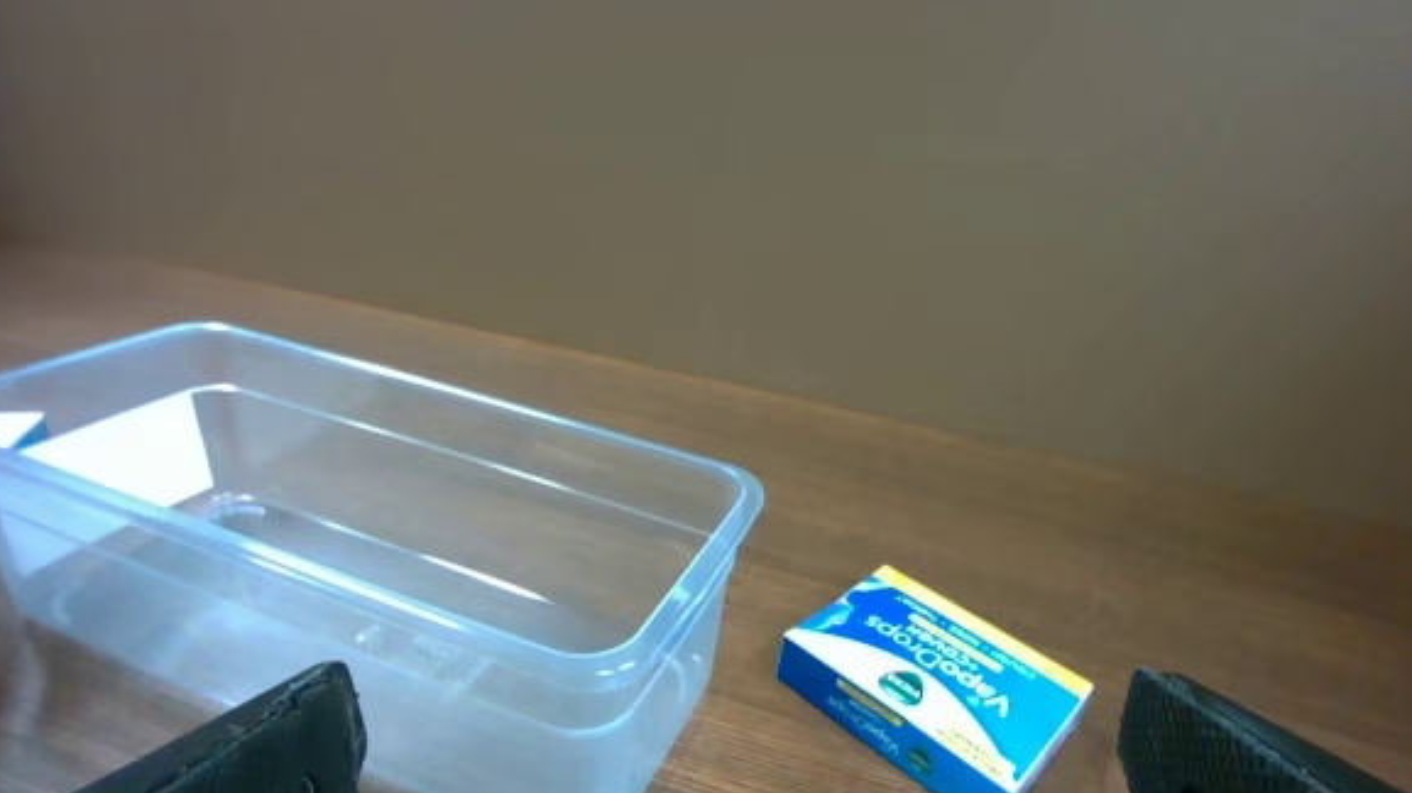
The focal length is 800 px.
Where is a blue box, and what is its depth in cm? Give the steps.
Position in the image: (943, 691)
Edge pixels: (830, 606), (1045, 763)
Span in pixels = √((1045 − 830)² + (763 − 606)²) = 266 px
Physical span ≈ 11.0 cm
Distance from the camera = focal length × physical span ÷ span in pixels = 800 × 11.0 ÷ 266 = 33.1 cm
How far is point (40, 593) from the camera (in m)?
0.325
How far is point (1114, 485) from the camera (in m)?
0.575
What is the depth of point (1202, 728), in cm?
8.1
